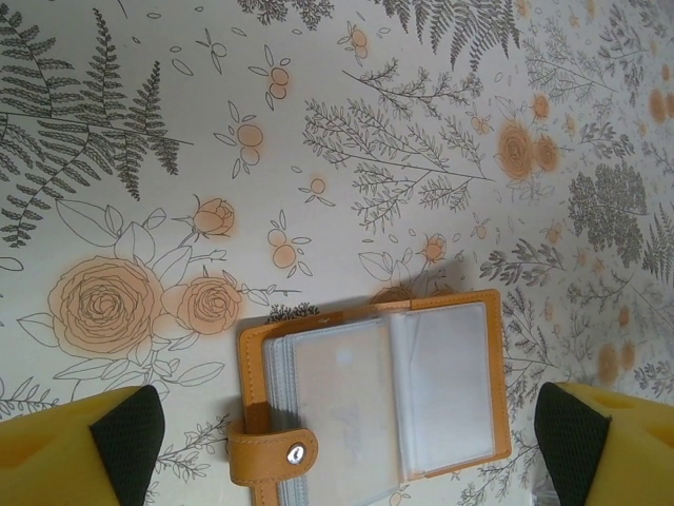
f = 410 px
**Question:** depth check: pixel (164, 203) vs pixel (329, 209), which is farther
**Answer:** pixel (329, 209)

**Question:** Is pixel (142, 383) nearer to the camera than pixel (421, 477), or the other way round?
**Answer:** pixel (142, 383)

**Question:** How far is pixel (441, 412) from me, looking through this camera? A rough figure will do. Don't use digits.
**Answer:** twenty-three centimetres

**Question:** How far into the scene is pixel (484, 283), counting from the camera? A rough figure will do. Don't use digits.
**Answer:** twenty-nine centimetres

